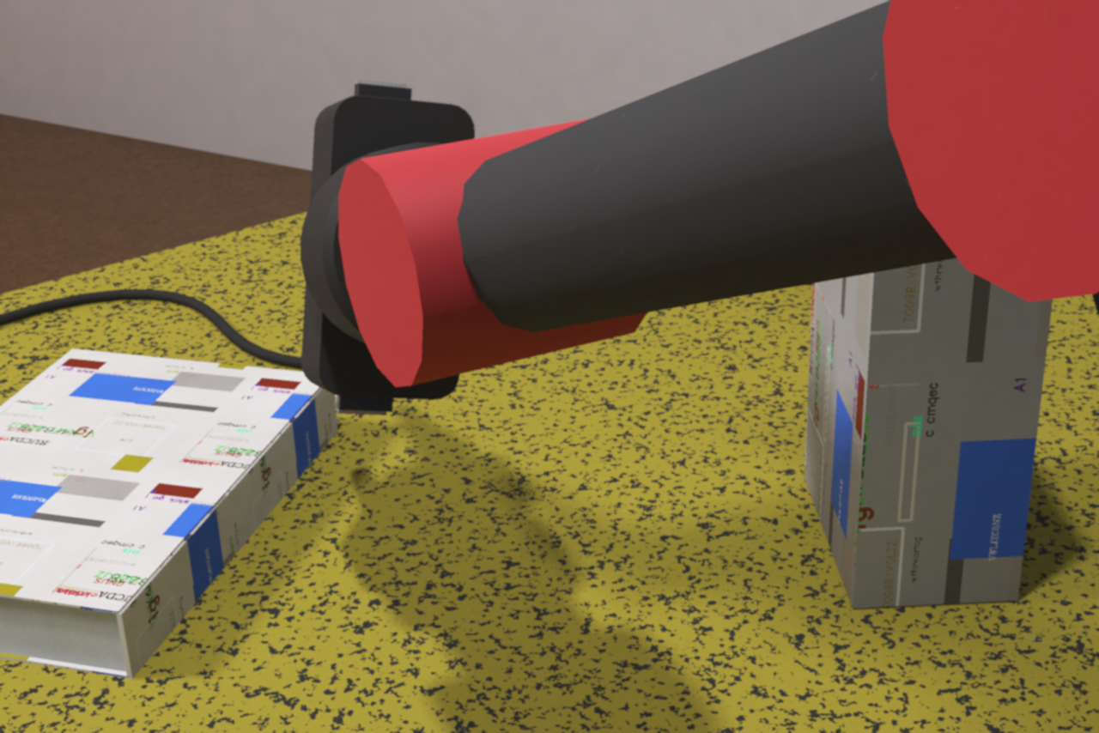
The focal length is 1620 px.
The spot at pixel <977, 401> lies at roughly 22 inches from the camera.
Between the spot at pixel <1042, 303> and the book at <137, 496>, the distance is 13 inches.
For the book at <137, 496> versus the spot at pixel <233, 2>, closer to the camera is the book at <137, 496>.
